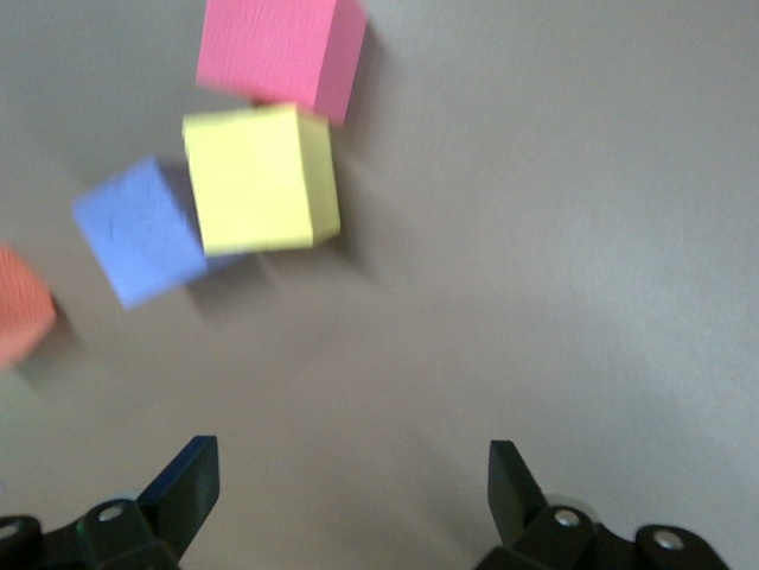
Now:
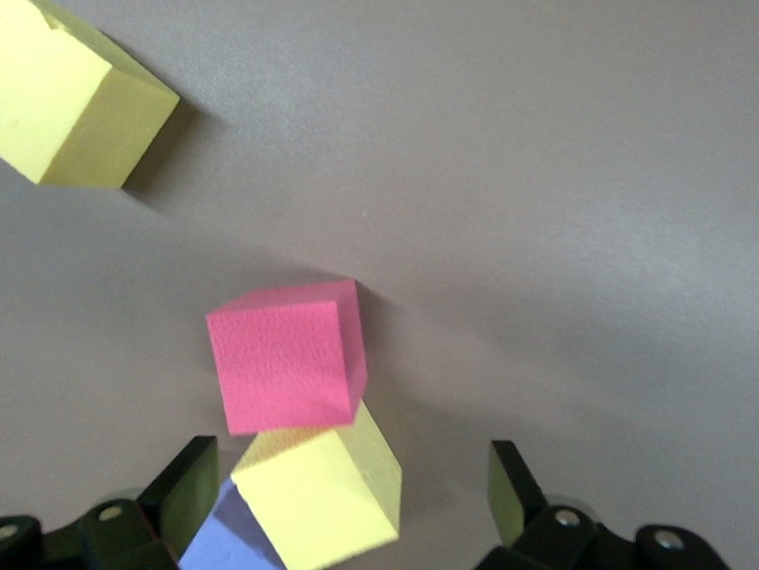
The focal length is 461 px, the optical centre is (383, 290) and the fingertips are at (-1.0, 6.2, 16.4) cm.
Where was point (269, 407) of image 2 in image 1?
[242, 61]
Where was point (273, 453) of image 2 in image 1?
[230, 118]
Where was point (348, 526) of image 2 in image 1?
[271, 214]
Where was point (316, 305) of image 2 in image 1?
out of view
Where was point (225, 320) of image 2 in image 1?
out of view
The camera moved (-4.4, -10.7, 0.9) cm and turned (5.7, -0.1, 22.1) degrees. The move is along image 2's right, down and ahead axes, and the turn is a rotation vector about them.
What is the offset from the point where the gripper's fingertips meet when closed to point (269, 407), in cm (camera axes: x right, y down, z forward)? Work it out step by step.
Same point in image 1: (242, 61)
Lens distortion: small
With the camera's turn undone = (242, 61) rotated by (-5.7, 0.1, -22.1) degrees = (183, 181)
Parallax in y = 181 − 407 = -226 px
Pixels from centre = 181 − 290 = -109 px
Depth = (focal length × move down − pixels from centre × move ahead) / parallax = (461 × (-10.7) − (-109) × 0.9) / (-226) = (-4932.7 − (-98.1)) / (-226) = -4834.6 / (-226) = 21.4 cm
Right of the camera = (x − centre x) × depth / focal length = (269 − 383) × 21.4 / 461 = -5.3 cm
Down from the camera = (y − centre y) × depth / focal length = (407 − 290) × 21.4 / 461 = 5.4 cm
Offset = (right, down, depth) − fingertips = (-5.3, 5.4, 21.4) − (-1.0, 6.2, 16.4) = (-4.3, -0.8, 5.0) cm
Between the fingers? no
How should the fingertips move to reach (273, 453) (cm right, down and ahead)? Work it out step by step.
Same point in image 1: (230, 118)
Lens distortion: small
With the camera's turn undone = (230, 118) rotated by (-5.7, 0.1, -22.1) degrees = (191, 235)
Parallax in y = 235 − 453 = -218 px
Pixels from centre = 235 − 290 = -55 px
Depth = (focal length × move down − pixels from centre × move ahead) / parallax = (461 × (-10.7) − (-55) × 0.9) / (-218) = (-4932.7 − (-49.5)) / (-218) = -4883.2 / (-218) = 22.4 cm
Right of the camera = (x − centre x) × depth / focal length = (273 − 383) × 22.4 / 461 = -5.3 cm
Down from the camera = (y − centre y) × depth / focal length = (453 − 290) × 22.4 / 461 = 7.9 cm
Offset = (right, down, depth) − fingertips = (-5.3, 7.9, 22.4) − (-1.0, 6.2, 16.4) = (-4.3, 1.7, 6.0) cm
Between the fingers? no
